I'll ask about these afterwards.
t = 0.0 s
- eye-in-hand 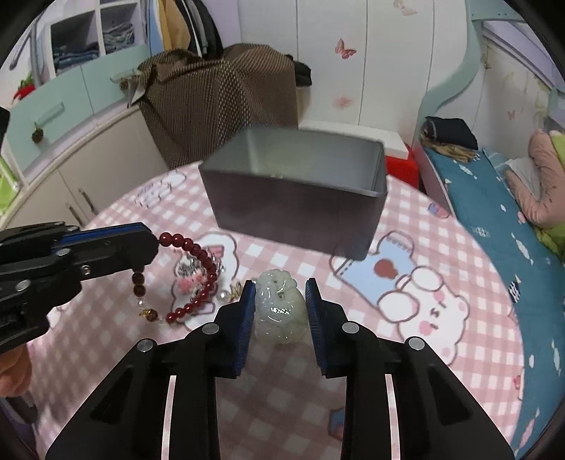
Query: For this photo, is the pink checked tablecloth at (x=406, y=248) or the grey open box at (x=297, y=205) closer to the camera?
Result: the grey open box
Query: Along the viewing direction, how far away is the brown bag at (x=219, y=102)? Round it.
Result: 23 in
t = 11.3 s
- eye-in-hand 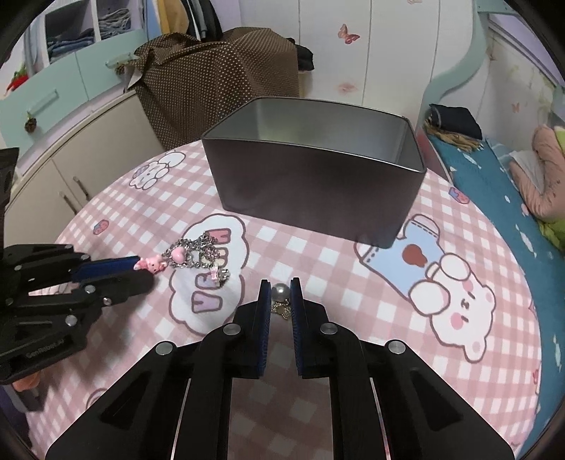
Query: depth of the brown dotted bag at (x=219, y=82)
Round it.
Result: 20 in
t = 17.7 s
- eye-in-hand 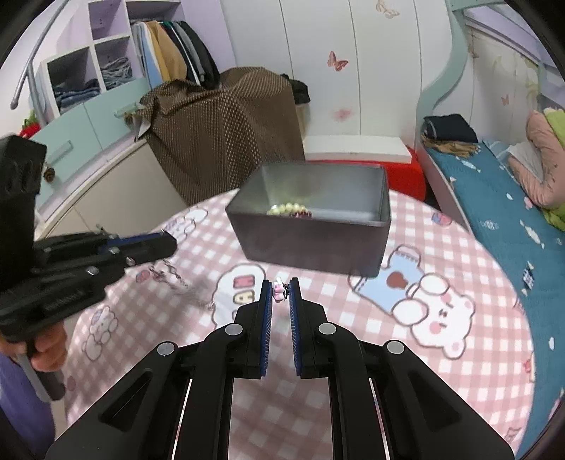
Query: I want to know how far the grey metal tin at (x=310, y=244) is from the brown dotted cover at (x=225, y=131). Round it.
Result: 24 in
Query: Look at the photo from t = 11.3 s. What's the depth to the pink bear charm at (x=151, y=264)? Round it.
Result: 6 in
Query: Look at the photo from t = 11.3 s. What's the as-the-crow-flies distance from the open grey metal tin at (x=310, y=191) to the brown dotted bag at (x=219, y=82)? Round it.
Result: 24 in
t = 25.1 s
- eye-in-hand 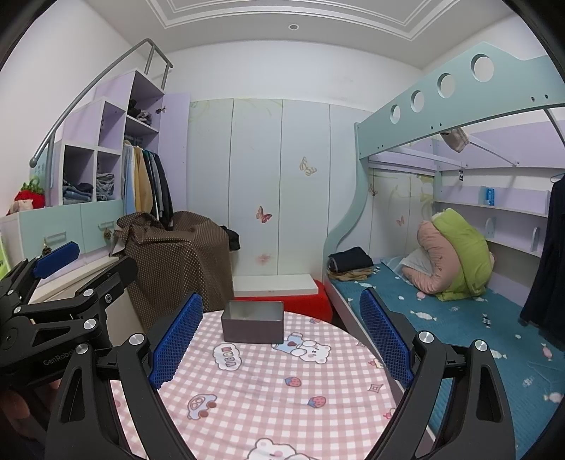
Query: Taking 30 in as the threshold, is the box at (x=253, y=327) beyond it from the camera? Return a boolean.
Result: false
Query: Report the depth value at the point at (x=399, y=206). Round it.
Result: 70 in
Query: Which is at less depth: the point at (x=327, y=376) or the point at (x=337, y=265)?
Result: the point at (x=327, y=376)
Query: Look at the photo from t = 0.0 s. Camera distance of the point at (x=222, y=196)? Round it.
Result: 7 in
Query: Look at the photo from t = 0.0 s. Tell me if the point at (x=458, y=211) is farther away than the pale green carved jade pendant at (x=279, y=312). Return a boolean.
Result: true
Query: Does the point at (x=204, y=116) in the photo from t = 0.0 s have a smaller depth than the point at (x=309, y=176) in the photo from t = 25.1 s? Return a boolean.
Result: true
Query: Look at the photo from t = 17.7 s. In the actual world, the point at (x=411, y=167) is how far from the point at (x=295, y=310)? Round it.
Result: 48 in
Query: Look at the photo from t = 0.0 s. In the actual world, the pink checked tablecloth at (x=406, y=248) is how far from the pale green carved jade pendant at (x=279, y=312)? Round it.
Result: 5 in
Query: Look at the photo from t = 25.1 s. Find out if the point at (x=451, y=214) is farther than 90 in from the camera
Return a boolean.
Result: false
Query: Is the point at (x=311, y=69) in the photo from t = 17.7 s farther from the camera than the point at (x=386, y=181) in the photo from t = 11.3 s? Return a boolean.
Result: true
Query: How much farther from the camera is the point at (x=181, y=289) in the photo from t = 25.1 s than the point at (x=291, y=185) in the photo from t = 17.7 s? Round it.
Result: 28 in
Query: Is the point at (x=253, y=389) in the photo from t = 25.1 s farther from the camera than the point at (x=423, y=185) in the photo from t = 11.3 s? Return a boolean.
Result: true
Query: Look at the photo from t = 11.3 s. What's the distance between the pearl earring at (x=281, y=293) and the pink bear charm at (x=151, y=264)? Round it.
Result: 4 in
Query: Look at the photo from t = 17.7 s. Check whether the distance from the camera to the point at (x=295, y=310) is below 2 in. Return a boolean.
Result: false
